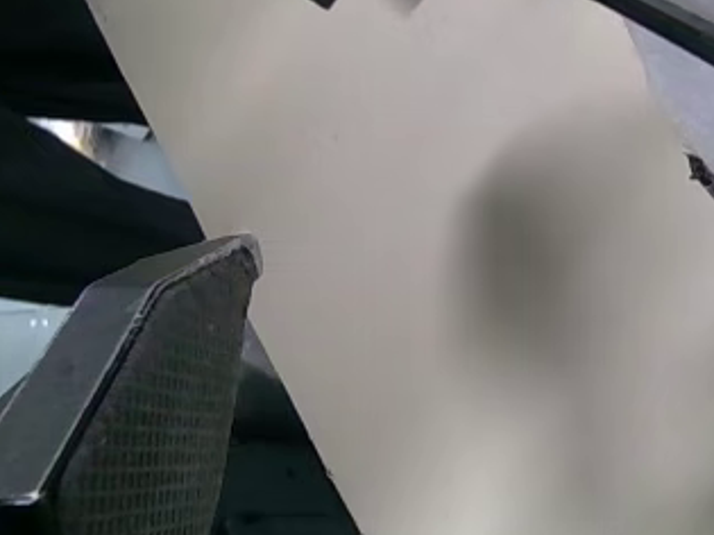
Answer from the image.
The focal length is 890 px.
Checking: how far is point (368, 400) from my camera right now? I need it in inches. Point (368, 400) lies at roughly 6.1 in from the camera.
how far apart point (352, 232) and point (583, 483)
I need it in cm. Point (583, 483) lies at a distance from point (352, 232) of about 6.6 cm.
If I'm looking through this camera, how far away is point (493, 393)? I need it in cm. From where the picture was taken, point (493, 393) is about 13.8 cm away.
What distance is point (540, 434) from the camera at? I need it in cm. Seen from the camera, point (540, 434) lies at a depth of 13.1 cm.
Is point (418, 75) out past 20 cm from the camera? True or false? false
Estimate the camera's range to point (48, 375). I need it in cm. In camera coordinates, point (48, 375) has a depth of 7.2 cm.
